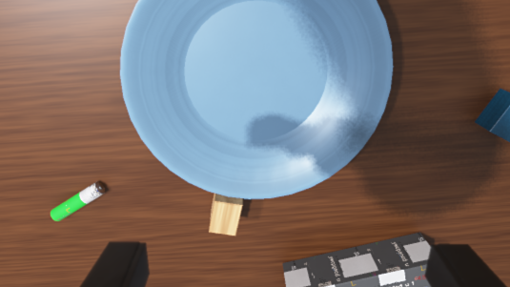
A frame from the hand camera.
[request] How far away from the fingertips is the battery @ x=77, y=201? Reply in plain English.
[reply] Estimated at 22.8 centimeters.
[request] The gripper should point straight at the plate @ x=256, y=68. How far must it move in each in-plane direction? Reply in plain English.
[reply] Needs 0.6 centimeters left and 1.2 centimeters up to point at the plate @ x=256, y=68.
[request] How far is the block @ x=225, y=215 from the end effector fingertips? Reply in plain English.
[reply] Approximately 16.8 centimeters.
[request] Looking down from my wrist, is the point at x=498, y=133 off to my left? True or false?
[reply] false
